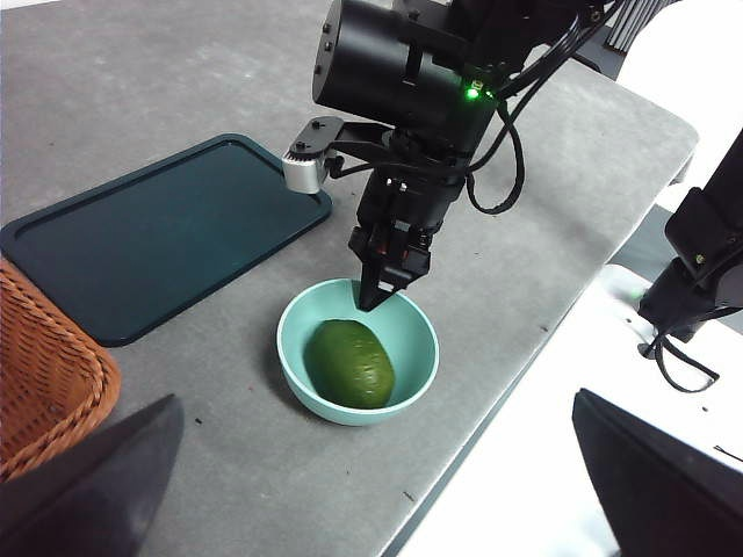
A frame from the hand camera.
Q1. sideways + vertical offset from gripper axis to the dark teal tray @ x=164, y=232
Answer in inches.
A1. left by 7.8; down by 2.3

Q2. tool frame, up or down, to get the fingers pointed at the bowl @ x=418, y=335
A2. down

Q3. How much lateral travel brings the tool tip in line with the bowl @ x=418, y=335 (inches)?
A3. right by 1.1

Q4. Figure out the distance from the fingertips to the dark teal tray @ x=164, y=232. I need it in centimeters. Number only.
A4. 41.8

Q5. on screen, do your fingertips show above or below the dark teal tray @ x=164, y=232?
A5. below

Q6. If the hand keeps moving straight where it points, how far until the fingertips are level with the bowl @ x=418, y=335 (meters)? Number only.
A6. 0.267

